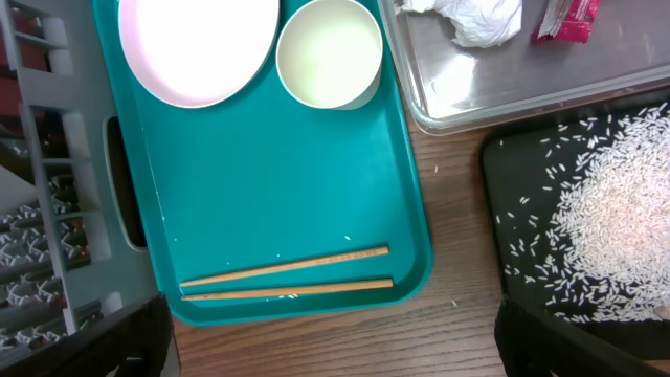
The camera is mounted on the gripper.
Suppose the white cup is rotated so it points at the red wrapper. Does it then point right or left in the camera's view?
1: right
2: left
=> 1
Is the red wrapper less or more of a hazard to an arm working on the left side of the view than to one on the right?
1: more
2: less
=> 2
